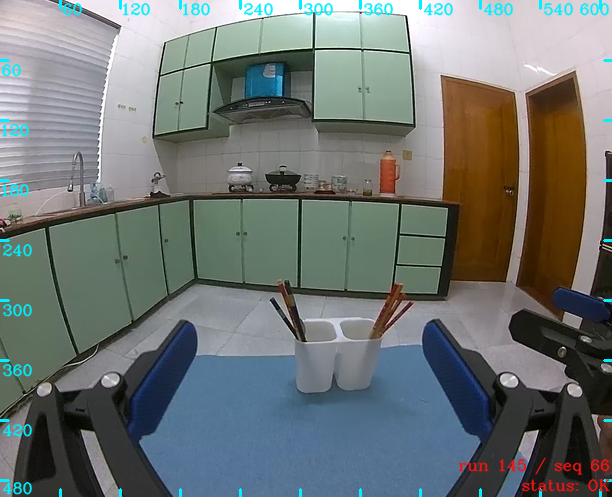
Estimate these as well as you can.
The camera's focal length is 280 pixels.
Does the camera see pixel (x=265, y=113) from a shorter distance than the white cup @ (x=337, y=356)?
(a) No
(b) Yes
(a) No
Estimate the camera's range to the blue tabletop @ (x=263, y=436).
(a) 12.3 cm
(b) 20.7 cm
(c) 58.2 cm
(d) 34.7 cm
(d) 34.7 cm
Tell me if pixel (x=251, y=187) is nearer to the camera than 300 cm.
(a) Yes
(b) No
(a) Yes
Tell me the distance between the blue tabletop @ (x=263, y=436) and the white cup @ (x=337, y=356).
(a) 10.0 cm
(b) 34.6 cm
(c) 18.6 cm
(c) 18.6 cm
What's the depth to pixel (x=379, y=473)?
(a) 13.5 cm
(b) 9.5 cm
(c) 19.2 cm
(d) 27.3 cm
(d) 27.3 cm
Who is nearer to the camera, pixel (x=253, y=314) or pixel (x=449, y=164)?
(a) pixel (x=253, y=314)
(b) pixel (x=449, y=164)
(a) pixel (x=253, y=314)
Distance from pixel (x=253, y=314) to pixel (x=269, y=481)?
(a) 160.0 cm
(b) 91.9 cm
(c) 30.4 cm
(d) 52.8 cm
(a) 160.0 cm
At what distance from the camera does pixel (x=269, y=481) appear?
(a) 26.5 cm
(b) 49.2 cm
(a) 26.5 cm
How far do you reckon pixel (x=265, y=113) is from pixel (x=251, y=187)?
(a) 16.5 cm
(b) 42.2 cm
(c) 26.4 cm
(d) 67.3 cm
(d) 67.3 cm
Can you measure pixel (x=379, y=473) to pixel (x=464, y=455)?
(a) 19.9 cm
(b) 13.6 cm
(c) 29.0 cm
(b) 13.6 cm
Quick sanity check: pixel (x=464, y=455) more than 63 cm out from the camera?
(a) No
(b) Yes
(a) No
